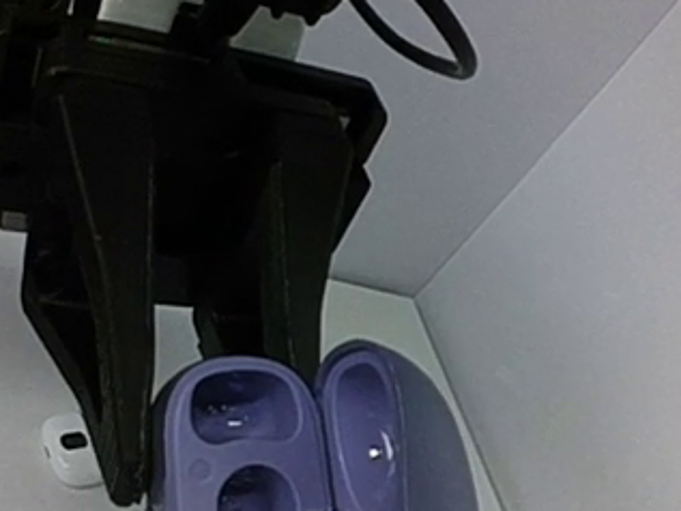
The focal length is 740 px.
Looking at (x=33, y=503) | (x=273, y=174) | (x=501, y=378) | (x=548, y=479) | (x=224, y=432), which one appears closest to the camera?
(x=224, y=432)

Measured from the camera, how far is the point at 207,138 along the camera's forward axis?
167mm

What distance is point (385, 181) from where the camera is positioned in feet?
2.432

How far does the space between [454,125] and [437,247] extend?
17.8 cm

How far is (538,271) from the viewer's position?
0.751m

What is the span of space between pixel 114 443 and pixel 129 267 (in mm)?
32

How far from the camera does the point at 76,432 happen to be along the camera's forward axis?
0.475 m

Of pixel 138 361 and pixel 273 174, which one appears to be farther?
pixel 273 174

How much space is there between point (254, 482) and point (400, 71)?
22.56 inches

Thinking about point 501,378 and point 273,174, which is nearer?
point 273,174

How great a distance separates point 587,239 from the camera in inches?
27.70

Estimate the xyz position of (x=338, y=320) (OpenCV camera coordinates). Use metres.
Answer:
(-0.002, 0.069, 0.774)

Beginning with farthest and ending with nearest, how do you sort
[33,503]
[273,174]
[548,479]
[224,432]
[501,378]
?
[501,378]
[548,479]
[33,503]
[273,174]
[224,432]

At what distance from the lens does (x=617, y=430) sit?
631 mm

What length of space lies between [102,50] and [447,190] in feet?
2.120

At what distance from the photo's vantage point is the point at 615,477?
0.622 m

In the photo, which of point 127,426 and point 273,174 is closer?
point 127,426

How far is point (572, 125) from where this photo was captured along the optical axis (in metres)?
0.747

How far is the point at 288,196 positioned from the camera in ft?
0.504

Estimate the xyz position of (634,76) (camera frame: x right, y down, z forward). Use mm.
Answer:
(295, -181, 688)

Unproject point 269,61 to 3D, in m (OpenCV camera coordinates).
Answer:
(-0.018, -0.048, 0.179)

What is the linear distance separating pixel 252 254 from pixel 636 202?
0.585 m

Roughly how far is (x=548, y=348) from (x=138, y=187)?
2.100ft
